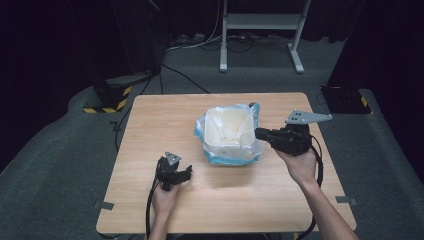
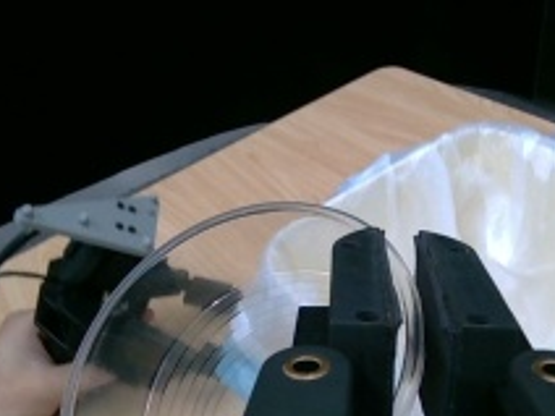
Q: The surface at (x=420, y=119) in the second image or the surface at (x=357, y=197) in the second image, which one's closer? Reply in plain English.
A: Of the surface at (x=357, y=197) in the second image and the surface at (x=420, y=119) in the second image, the shallower in depth is the surface at (x=357, y=197) in the second image.
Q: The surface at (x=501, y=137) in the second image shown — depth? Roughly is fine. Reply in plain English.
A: The surface at (x=501, y=137) in the second image shown lies at roughly 12 inches from the camera.
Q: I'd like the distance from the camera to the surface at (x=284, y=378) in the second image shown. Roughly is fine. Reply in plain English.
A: The camera sees the surface at (x=284, y=378) in the second image shown at a depth of 3 inches.
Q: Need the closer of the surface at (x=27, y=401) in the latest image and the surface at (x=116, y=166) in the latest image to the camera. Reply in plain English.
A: In the depth comparison of the surface at (x=27, y=401) in the latest image and the surface at (x=116, y=166) in the latest image, the closer one is the surface at (x=27, y=401) in the latest image.
